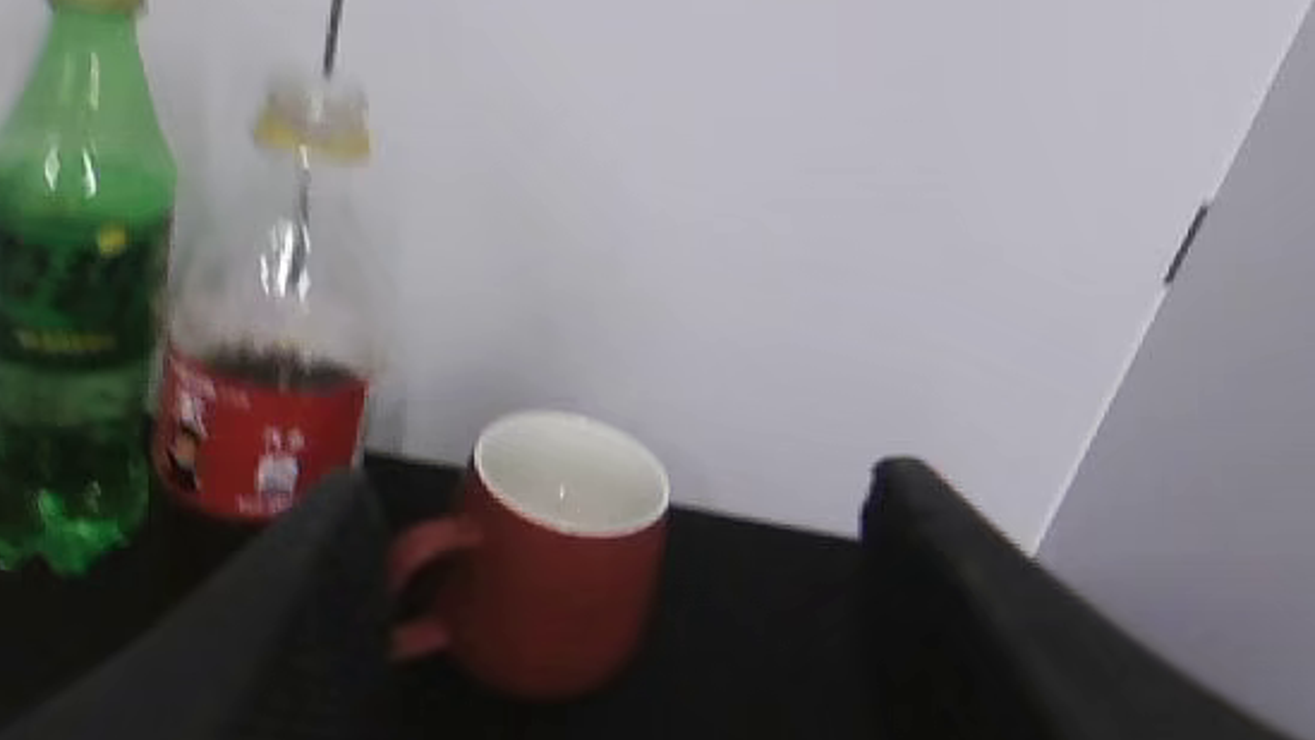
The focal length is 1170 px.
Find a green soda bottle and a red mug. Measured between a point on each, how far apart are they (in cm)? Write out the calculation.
Green soda bottle: at (75, 166), depth ≈ 39.6 cm
Red mug: at (554, 532), depth ≈ 40.5 cm
Offset in the image plane ≈ 20.3 cm
Depth offset = 40.5 - 39.6 = 0.9 cm
Distance = √(offset in the image plane² + depth offset²) = √(20.3² + 0.9²) = 20.3 cm
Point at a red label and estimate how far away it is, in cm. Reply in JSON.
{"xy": [240, 449], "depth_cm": 36.7}
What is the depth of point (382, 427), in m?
0.58
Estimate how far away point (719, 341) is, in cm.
57.5
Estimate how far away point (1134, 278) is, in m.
0.58
